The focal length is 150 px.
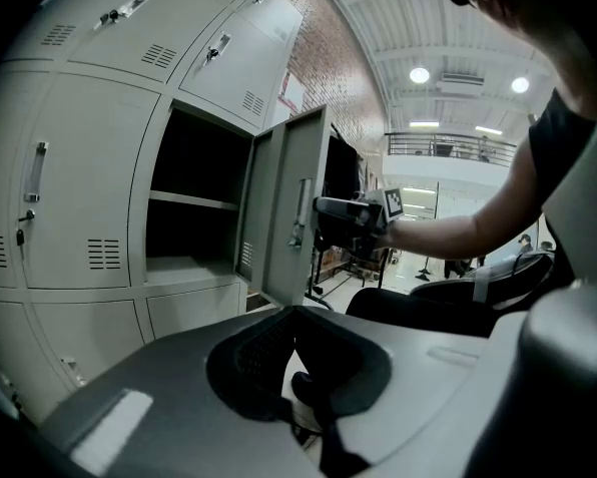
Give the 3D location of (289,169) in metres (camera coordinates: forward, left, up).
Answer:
(0.274, 0.017, 0.133)

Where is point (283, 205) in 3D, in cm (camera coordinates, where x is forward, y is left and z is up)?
(28.3, 2.8, 6.3)

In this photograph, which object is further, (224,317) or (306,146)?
(224,317)

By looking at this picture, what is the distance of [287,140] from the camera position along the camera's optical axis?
28.0 centimetres

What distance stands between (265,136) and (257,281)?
0.353 meters

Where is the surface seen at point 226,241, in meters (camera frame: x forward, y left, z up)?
(0.490, 0.245, -0.007)

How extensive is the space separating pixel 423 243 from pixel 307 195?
0.812 ft

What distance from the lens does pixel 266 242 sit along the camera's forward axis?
0.304 metres

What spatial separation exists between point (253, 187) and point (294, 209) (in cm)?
17.4

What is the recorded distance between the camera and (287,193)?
27.6 cm

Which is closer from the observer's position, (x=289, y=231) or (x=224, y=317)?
(x=289, y=231)

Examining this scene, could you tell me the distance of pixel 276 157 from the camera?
28.8 cm

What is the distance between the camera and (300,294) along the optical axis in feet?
0.852

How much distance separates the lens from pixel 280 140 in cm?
27.9

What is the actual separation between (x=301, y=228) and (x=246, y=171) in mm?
263

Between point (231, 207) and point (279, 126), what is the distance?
24.4 cm

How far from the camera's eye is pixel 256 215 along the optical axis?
1.151 ft

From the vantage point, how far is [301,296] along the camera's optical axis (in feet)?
0.858

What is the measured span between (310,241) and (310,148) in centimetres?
16.3

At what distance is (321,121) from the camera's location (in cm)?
22.0
